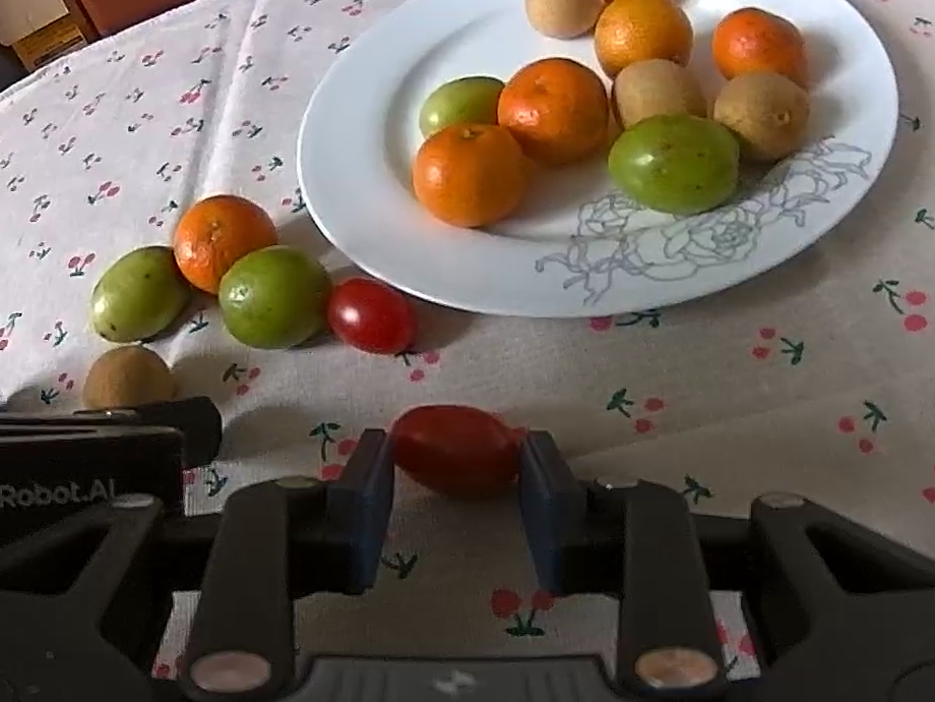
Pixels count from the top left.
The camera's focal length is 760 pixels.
Question: If this image were projected onto a thin screen and watched from in front of the screen, would the tangerine at [222, 227] appear to the left or right of the red cherry tomato at [369, 314]?
Answer: left

Question: If you subtract the horizontal image position of the red cherry tomato at [369, 314] from that of the tangerine at [222, 227], measured from the left edge, is the result positive?
Answer: no

